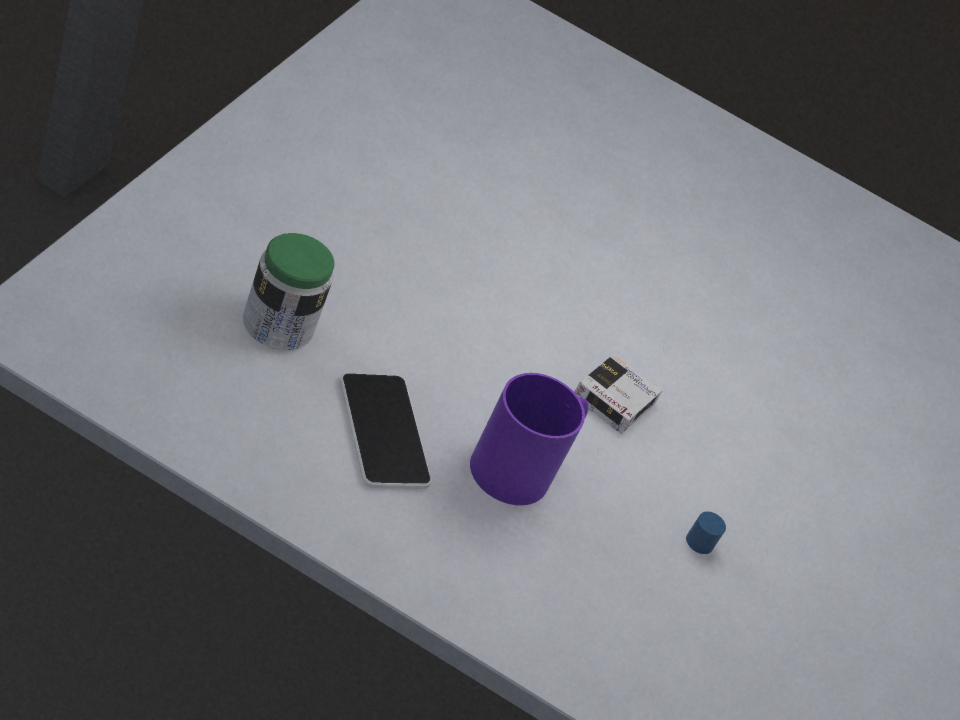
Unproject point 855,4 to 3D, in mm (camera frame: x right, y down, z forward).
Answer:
(1092, -1034, 4834)

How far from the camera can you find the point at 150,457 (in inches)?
65.00

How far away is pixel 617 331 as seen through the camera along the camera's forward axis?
2014 millimetres

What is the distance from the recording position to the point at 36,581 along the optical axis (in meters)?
2.60

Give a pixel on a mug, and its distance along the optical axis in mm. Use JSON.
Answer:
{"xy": [521, 451], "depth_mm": 1706}

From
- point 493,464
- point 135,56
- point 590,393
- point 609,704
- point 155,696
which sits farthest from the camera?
point 135,56

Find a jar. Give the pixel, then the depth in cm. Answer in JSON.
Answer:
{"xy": [289, 291], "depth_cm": 174.4}

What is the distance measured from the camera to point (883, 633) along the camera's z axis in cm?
180.3

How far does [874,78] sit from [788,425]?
9.190 ft

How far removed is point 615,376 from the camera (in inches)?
75.46

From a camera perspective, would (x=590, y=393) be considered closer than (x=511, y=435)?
No

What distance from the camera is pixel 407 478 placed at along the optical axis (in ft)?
5.67

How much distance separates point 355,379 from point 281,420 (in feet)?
0.35

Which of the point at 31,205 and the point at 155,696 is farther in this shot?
the point at 31,205

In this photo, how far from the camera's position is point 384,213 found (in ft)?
6.65

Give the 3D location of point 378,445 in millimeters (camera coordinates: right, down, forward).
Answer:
(-107, 90, 1747)

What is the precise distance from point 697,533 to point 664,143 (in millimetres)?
733

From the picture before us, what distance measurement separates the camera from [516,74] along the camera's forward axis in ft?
7.65

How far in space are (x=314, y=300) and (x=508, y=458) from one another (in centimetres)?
26.7
